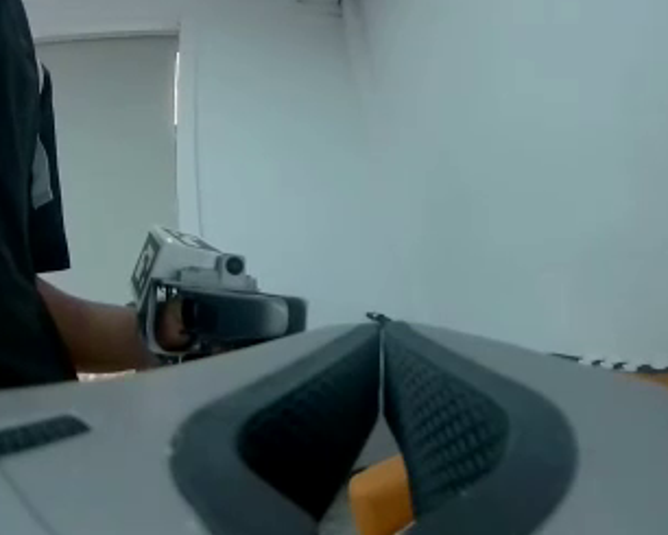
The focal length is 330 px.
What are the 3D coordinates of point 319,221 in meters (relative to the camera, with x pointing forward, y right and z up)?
(1.627, -0.071, 0.220)

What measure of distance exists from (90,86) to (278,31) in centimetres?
112.4

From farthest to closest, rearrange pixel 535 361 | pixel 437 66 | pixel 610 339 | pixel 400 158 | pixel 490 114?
pixel 400 158, pixel 437 66, pixel 490 114, pixel 610 339, pixel 535 361

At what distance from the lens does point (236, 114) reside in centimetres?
152.3

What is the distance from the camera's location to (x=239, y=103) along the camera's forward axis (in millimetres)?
1528

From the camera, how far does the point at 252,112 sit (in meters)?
1.544

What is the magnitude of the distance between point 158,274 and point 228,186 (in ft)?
4.399

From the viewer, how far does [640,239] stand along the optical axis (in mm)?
590

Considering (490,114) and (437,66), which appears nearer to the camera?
(490,114)

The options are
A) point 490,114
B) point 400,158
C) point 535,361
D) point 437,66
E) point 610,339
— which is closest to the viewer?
point 535,361

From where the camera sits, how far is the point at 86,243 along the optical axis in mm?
1490

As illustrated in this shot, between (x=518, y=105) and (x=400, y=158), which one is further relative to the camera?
(x=400, y=158)

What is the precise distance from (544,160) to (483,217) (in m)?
0.329

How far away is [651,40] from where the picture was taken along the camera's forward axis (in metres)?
0.400

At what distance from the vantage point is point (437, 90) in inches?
44.79

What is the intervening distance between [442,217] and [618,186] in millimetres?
742

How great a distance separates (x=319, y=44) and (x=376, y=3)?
1.406 ft

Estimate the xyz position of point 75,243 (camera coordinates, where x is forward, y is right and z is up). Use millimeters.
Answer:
(1475, -1271, 36)

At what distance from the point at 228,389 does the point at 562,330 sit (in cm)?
106.5

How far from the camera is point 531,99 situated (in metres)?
0.767

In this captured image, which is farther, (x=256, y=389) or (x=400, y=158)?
(x=400, y=158)

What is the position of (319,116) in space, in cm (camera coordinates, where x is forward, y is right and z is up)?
(163.3, -9.0, 78.9)

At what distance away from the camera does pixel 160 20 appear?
1458 mm
